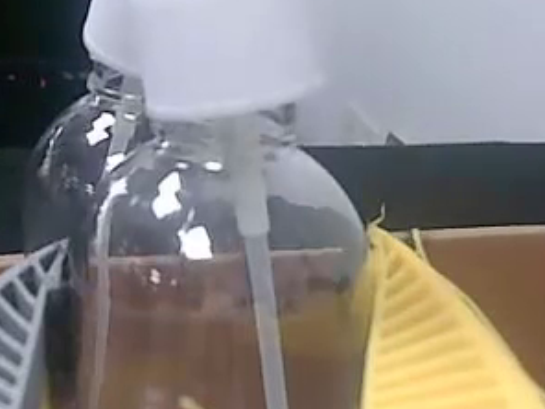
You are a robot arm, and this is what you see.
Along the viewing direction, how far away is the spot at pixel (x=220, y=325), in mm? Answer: approximately 110 millimetres
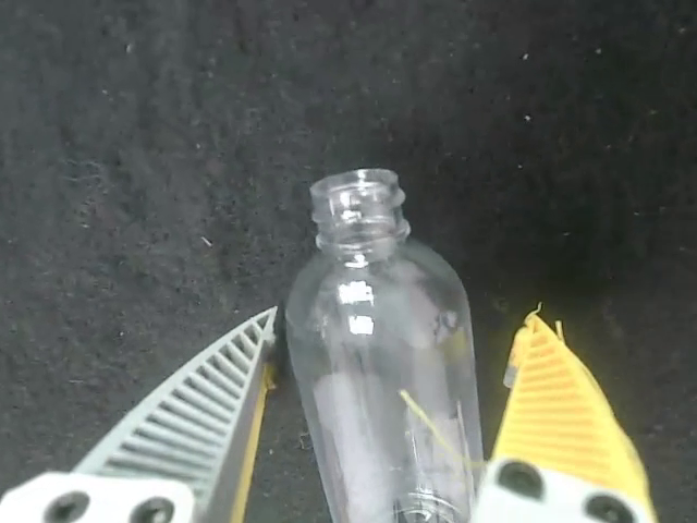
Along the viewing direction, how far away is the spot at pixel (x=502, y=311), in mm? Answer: approximately 131 millimetres
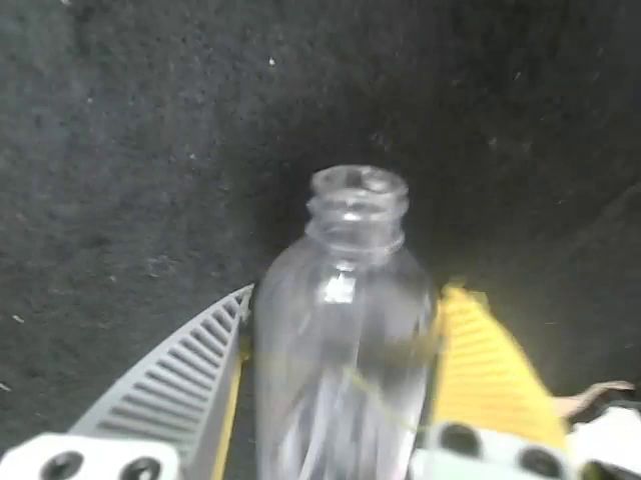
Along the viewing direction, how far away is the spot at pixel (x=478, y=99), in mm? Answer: approximately 119 millimetres
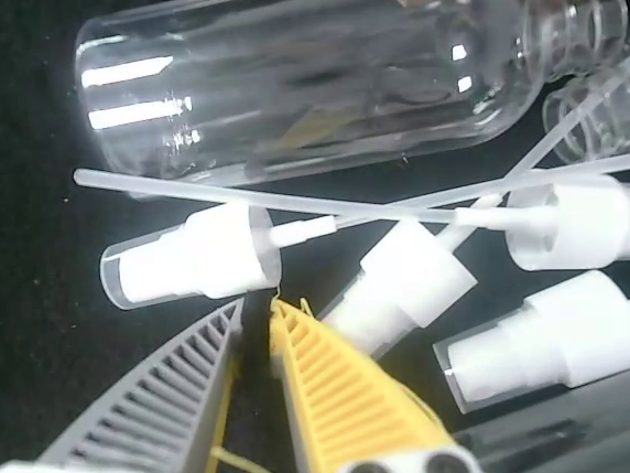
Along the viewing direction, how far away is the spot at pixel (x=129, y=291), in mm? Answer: approximately 127 millimetres
